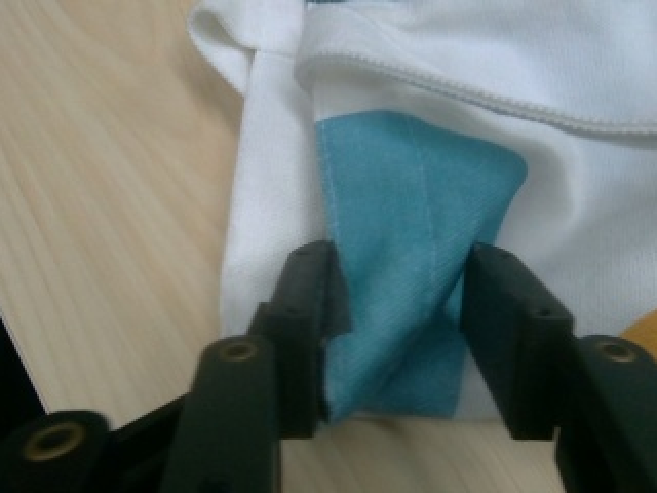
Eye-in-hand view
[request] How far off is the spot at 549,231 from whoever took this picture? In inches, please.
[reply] Around 4.7 in.
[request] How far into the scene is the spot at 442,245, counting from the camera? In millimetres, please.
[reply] Around 98 mm.
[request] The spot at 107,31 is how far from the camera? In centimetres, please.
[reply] Around 15.9 cm.
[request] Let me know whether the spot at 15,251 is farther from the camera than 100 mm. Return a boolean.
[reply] True
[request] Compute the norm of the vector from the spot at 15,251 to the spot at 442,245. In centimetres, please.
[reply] Around 12.3 cm.
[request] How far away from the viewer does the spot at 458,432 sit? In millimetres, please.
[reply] Around 109 mm.
